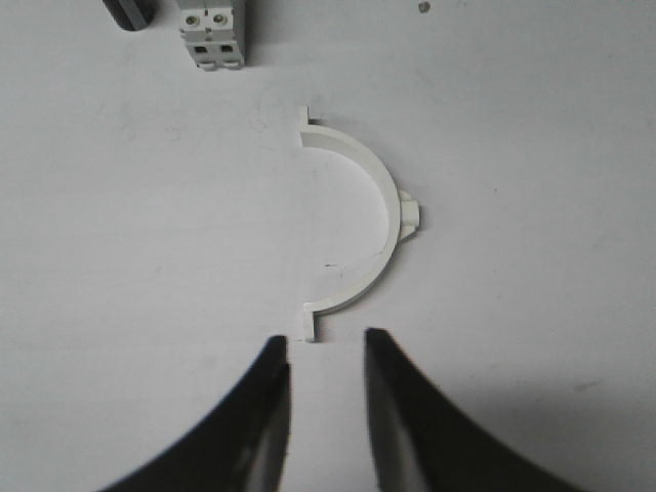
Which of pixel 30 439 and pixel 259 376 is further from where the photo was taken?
pixel 30 439

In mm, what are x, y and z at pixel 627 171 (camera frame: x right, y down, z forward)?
(195, -40, 327)

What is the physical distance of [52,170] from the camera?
1.127 feet

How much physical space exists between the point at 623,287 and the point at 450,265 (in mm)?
102

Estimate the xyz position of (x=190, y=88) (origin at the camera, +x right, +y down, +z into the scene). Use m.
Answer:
(-0.095, -0.103, 0.359)

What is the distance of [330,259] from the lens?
31.8 centimetres

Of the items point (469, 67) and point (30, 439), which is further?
point (469, 67)

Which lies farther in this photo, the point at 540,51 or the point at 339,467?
the point at 540,51

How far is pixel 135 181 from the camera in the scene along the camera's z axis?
33.9 cm

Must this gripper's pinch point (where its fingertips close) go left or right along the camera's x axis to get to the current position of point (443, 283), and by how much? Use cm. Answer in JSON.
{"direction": "right", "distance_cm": 7.0}

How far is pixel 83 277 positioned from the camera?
0.32 metres

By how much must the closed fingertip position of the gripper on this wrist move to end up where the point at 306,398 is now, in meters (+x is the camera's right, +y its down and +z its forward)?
(-0.013, 0.063, 0.177)

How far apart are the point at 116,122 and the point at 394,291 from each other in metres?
0.22

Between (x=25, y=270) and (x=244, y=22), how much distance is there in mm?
223

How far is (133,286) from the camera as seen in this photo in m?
0.32

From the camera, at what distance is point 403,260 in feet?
1.04

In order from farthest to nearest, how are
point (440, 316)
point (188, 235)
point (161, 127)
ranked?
1. point (161, 127)
2. point (188, 235)
3. point (440, 316)

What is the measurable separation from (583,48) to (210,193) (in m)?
0.28

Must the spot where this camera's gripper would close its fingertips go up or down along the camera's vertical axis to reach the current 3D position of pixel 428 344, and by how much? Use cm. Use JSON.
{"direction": "down", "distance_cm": 3.4}

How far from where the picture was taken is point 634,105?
13.45 inches

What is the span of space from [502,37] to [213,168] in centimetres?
22.4

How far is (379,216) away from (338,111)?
0.08m

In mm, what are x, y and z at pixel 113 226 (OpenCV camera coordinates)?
(-137, -5, 330)

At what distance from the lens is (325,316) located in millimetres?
307

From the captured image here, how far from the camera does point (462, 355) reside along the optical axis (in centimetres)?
29.7

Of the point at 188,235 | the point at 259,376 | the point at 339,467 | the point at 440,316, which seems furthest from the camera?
the point at 188,235

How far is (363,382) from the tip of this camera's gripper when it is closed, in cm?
18.7
